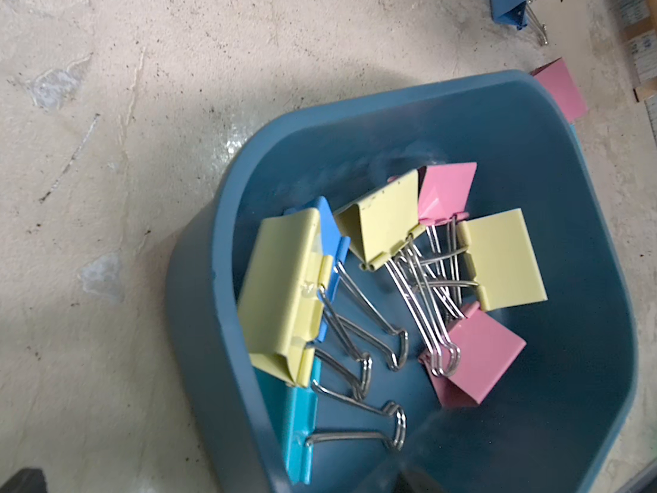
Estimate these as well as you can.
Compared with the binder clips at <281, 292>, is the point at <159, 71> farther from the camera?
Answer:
yes
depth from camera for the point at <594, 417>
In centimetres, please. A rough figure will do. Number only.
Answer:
21
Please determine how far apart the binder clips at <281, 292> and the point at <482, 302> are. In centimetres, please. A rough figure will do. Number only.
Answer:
15
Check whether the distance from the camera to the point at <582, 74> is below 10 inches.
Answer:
no
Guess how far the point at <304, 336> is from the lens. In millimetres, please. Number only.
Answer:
139
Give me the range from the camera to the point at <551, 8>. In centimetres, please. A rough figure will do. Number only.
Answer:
48
